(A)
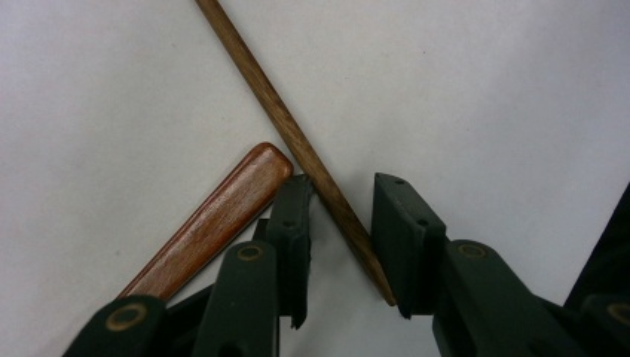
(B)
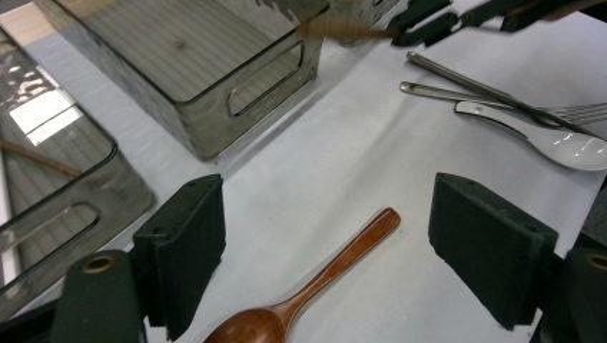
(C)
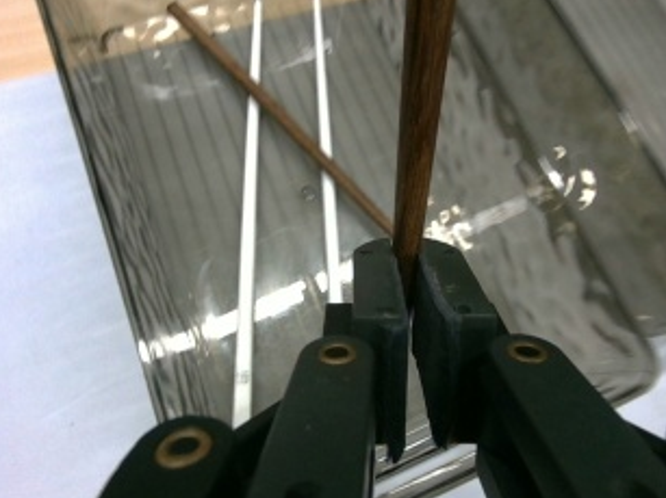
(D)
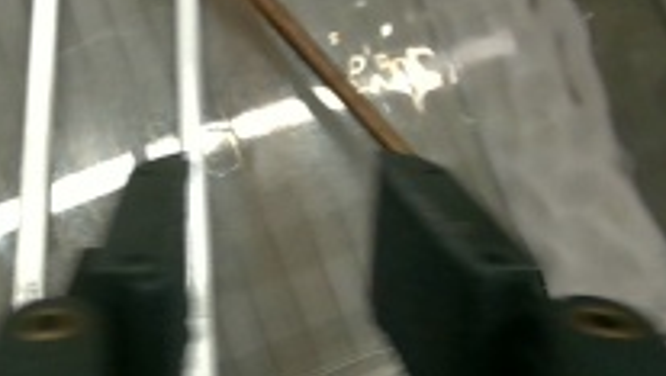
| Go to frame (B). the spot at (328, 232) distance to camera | 241 millimetres |
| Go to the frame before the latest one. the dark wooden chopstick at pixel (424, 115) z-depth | 75 millimetres |
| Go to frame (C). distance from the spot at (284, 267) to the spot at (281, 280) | 7 millimetres |
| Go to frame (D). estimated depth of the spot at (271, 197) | 188 millimetres |
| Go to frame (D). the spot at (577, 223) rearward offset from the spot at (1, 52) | 43 millimetres |
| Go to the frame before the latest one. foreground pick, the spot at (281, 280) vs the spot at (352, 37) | the spot at (281, 280) |
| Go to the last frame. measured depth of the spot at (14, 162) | 169 millimetres |
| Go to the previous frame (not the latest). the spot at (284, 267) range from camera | 227 millimetres |
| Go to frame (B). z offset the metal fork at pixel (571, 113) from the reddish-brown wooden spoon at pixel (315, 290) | 101 millimetres |
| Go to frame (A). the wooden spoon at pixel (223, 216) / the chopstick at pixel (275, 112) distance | 38 millimetres |
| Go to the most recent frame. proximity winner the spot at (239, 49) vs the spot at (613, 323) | the spot at (613, 323) |
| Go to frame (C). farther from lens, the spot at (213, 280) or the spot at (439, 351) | the spot at (213, 280) |
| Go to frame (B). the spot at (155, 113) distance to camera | 259 millimetres |
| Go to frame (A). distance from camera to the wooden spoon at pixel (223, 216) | 103 millimetres |
